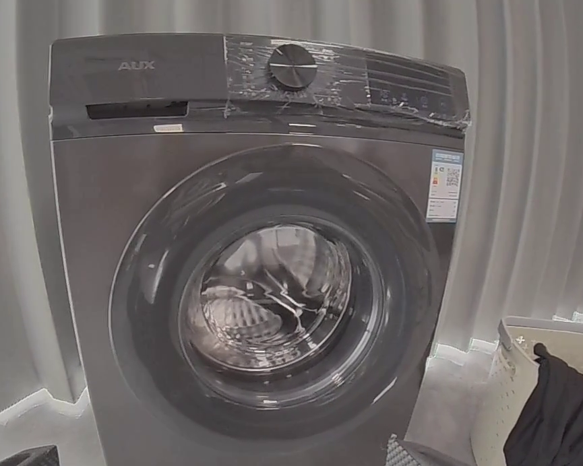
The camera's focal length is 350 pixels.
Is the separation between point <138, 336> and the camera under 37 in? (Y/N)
Y
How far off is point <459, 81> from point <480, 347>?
about 47.2 in
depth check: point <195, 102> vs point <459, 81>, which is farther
point <459, 81>
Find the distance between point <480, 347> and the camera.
about 53.1 in
